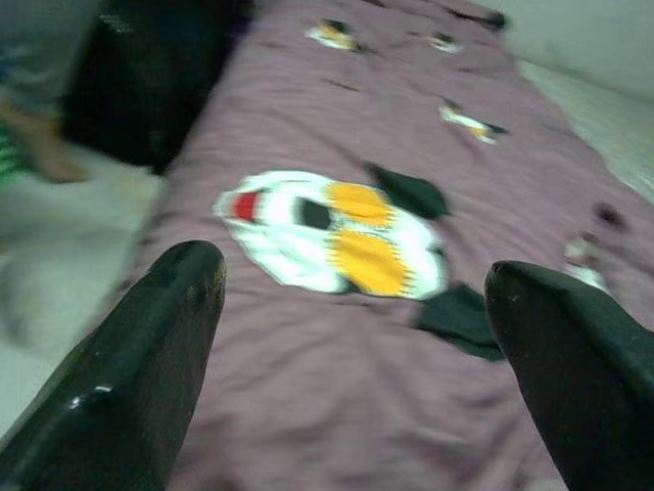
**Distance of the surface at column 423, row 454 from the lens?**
Estimated at 20.0 centimetres.

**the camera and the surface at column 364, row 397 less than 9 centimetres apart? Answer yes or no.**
no

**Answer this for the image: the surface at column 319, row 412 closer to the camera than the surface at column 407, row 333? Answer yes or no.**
yes

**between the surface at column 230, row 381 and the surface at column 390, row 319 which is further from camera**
The surface at column 390, row 319 is farther.

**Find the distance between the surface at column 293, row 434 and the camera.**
19.6 centimetres.

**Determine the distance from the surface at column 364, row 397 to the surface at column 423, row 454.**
About 3.8 centimetres apart.

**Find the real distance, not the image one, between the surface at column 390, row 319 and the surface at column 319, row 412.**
Around 9.2 centimetres, point to point.

